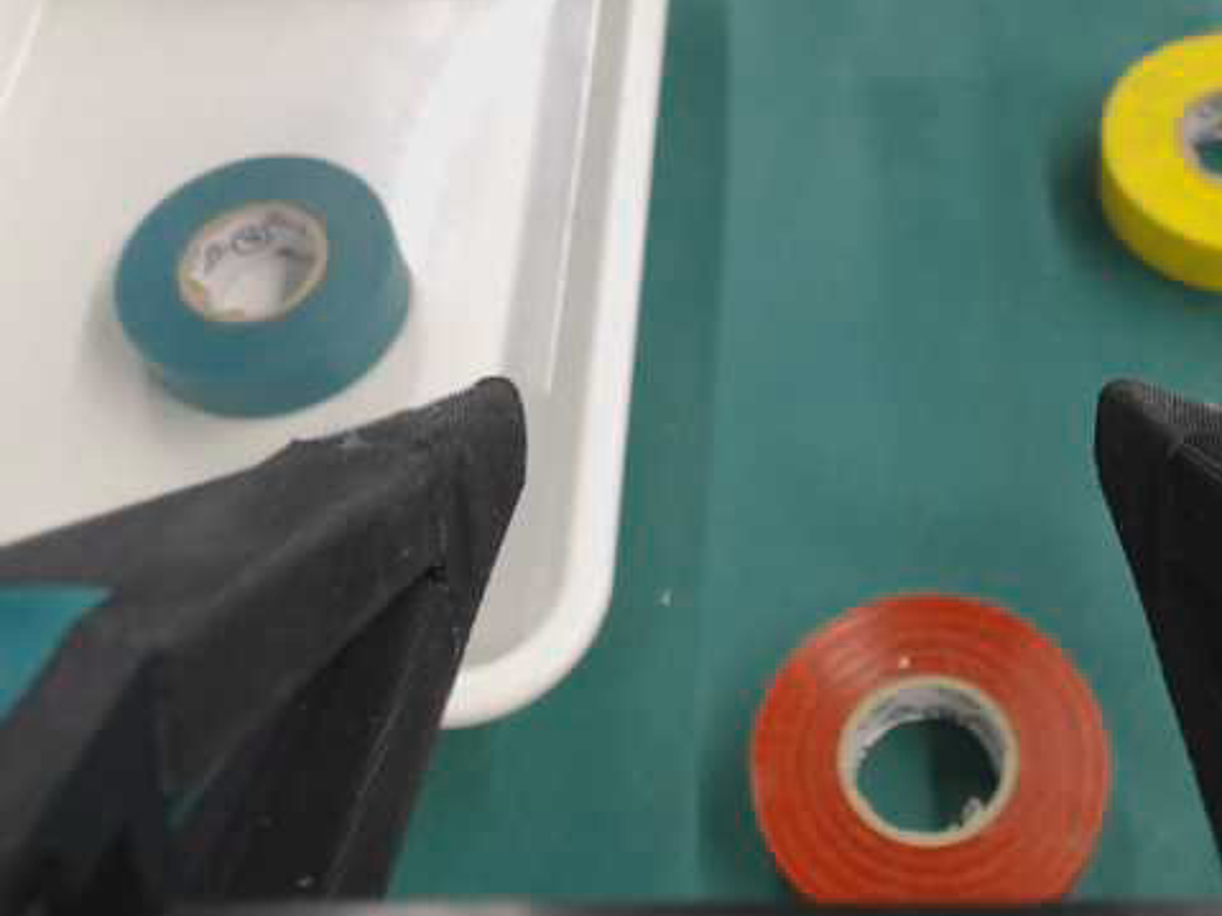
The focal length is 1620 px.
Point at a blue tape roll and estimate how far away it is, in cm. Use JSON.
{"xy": [264, 279], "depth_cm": 43.0}
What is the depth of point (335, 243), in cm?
41.4
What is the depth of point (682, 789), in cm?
35.4
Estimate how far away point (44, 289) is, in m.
0.438
